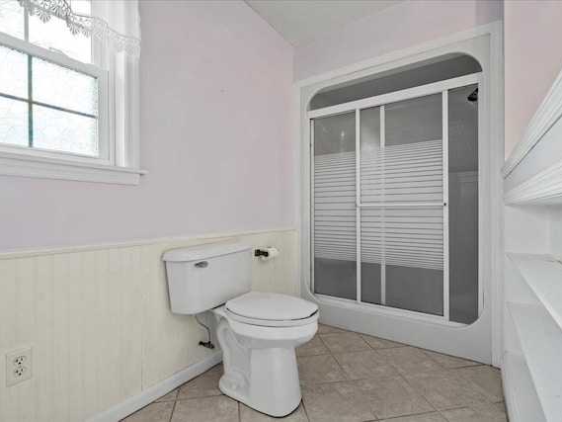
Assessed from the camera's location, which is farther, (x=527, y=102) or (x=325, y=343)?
(x=325, y=343)

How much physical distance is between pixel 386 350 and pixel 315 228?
103 cm

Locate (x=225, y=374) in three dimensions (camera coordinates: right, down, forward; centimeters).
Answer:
(-28, 84, 160)

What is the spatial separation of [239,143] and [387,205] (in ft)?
3.64

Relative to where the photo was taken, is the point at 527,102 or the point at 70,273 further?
the point at 527,102

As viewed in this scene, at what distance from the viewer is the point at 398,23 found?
2.10 metres

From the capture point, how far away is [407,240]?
2.11 metres

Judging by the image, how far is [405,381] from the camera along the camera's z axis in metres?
1.64

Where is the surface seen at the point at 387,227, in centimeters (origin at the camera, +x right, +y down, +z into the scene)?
(76, 12, 220)

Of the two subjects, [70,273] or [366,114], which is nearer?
[70,273]

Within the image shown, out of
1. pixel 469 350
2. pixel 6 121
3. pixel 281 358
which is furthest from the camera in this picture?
pixel 469 350

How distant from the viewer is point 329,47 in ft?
7.88

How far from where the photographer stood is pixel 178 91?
162 centimetres

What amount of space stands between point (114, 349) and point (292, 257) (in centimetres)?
148

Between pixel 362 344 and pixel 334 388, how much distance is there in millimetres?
576

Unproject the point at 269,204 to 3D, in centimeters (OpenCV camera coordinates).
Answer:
(-9, -5, 229)

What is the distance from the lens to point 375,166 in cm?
224

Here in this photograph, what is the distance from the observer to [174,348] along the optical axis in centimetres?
160

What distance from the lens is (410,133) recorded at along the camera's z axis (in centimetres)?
209

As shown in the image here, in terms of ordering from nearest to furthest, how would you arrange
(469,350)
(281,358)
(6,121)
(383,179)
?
(6,121) → (281,358) → (469,350) → (383,179)

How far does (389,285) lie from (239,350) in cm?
118

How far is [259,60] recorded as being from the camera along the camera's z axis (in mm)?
2210

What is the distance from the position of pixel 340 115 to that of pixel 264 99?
61 centimetres
